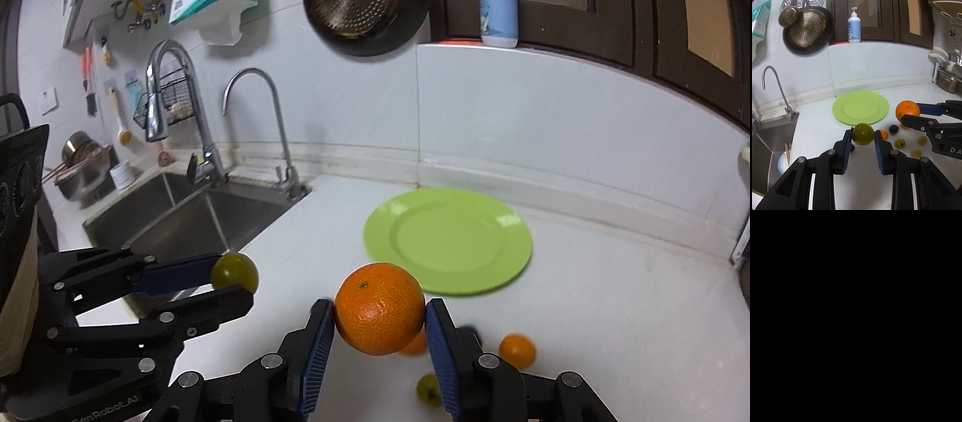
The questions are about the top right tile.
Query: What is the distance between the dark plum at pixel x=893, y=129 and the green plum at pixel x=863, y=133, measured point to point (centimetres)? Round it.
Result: That's roughly 19 centimetres.
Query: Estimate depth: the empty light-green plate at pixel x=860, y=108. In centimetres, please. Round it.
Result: The camera is 39 centimetres from the empty light-green plate at pixel x=860, y=108.
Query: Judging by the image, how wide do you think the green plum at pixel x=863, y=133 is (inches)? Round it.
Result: That'd be about 1 inch.
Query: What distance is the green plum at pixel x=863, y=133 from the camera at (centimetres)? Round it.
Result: I'd estimate 11 centimetres.
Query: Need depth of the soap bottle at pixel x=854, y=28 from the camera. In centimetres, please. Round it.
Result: It's 35 centimetres away.
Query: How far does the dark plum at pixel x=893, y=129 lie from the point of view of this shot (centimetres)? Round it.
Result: Roughly 28 centimetres.
